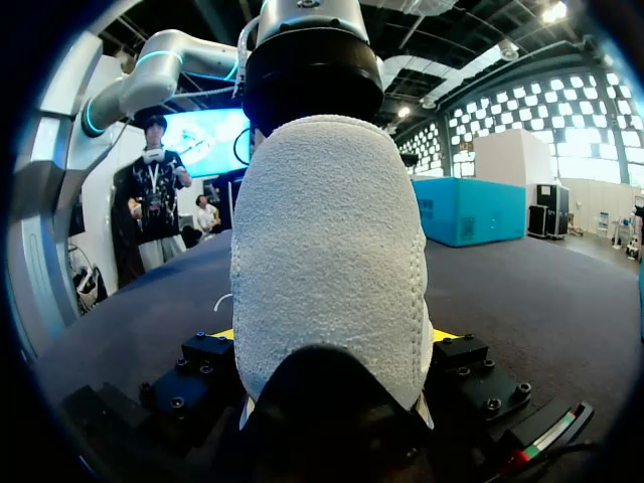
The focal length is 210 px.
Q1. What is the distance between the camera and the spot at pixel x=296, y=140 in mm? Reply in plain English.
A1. It's about 64mm away.

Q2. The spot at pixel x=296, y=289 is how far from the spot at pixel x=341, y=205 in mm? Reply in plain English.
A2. 27mm or so.

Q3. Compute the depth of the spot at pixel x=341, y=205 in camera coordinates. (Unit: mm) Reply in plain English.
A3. Its depth is about 60mm.

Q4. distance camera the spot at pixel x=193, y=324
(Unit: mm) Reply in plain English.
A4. It's about 164mm away.

